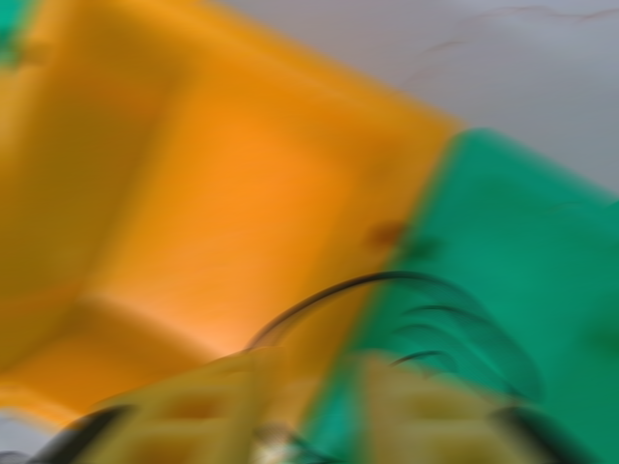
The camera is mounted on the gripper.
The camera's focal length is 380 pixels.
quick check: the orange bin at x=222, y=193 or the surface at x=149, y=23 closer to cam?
The surface at x=149, y=23
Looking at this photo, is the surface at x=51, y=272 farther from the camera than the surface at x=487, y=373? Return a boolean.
False
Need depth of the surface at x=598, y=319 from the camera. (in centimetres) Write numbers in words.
Seventeen centimetres
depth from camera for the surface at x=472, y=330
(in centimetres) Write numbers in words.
Eighteen centimetres
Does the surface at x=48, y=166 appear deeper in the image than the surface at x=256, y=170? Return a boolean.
False
